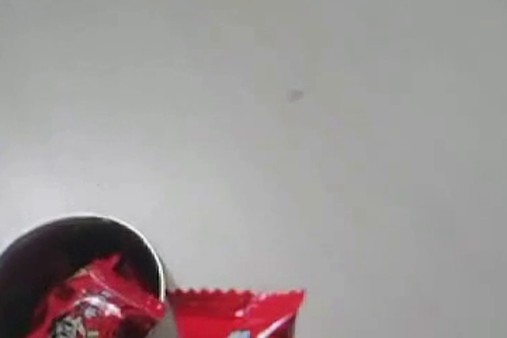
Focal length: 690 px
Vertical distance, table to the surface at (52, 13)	0.0 cm
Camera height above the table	28.9 cm
